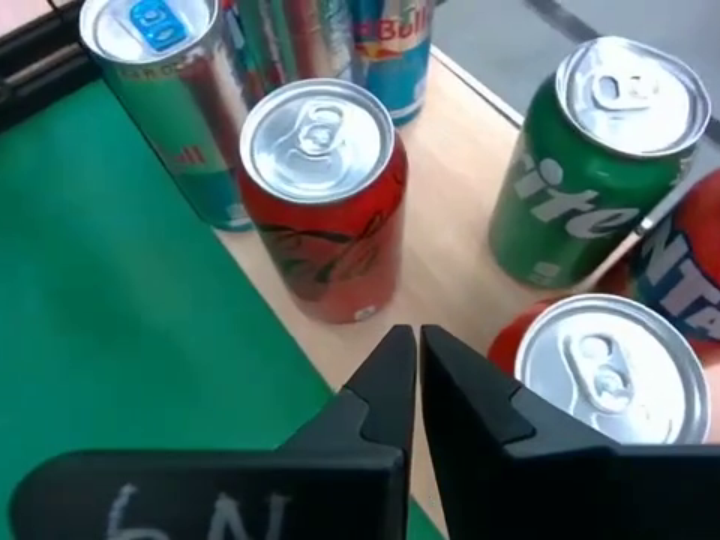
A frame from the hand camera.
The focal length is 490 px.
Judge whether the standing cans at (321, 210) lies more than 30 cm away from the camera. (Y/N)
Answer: N
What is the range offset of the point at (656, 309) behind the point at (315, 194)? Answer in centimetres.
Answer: 2.8 cm
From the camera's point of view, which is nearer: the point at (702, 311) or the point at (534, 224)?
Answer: the point at (702, 311)
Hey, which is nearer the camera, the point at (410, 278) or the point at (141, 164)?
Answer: the point at (410, 278)
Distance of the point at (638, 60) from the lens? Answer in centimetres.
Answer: 17.5 cm
